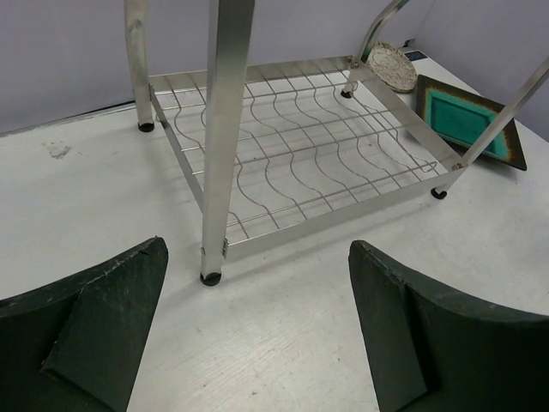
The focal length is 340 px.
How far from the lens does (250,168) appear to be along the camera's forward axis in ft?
1.61

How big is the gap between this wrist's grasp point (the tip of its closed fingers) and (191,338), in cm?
23.2

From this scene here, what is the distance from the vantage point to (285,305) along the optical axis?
1.239ft

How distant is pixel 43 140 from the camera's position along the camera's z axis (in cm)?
45.3

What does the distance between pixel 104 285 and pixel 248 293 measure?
0.29 metres

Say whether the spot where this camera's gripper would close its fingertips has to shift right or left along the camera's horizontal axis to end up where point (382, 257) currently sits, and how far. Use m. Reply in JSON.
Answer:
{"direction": "right", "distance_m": 0.045}

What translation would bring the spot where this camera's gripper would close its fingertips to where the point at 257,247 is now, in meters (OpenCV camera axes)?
(-0.005, 0.023, 0.203)

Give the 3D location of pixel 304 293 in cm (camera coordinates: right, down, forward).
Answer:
(4.2, 9.7, 39.1)

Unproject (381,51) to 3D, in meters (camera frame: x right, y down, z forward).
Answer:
(0.262, -0.363, 0.772)

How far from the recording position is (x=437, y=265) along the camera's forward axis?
0.45 m

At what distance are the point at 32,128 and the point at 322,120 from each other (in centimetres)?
44.4

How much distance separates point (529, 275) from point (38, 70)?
0.72m

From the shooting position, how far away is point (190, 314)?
0.35 metres

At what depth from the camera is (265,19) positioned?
0.59 m

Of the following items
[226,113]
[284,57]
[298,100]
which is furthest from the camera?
[284,57]

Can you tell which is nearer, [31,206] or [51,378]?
[51,378]

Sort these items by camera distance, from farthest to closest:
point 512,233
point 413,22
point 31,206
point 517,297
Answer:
point 413,22 > point 512,233 > point 517,297 > point 31,206

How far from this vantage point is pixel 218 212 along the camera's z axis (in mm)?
282

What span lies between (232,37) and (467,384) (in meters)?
0.17

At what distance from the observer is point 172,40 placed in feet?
1.71

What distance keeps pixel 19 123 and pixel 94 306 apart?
50.8 cm

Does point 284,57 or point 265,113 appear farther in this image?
point 284,57

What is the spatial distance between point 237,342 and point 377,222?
254 millimetres

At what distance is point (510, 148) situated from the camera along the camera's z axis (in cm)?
61.3

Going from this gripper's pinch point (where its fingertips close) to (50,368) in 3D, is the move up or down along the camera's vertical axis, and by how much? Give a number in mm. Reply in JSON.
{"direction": "down", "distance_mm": 18}

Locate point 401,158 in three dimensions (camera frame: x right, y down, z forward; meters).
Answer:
(0.227, -0.086, 0.568)

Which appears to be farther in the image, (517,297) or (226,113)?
(517,297)
